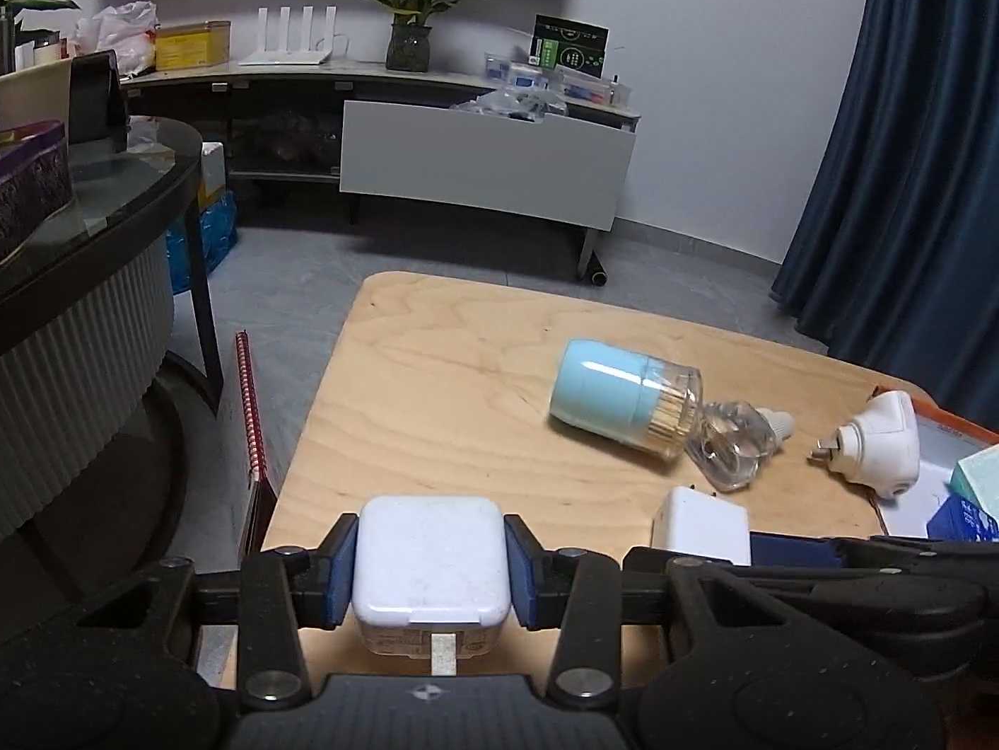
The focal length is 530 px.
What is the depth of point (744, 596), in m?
0.074
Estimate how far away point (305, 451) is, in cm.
22.0
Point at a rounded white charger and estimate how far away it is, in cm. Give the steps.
Pixel: (431, 572)
Edges: (353, 585), (509, 585)
Size in pixels = 509 - 353 = 156 px
Real size: about 3.4 cm
Depth = focal length * real size / size in pixels = 530 * 3.4 / 156 = 11.6 cm
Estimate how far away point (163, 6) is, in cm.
101.7
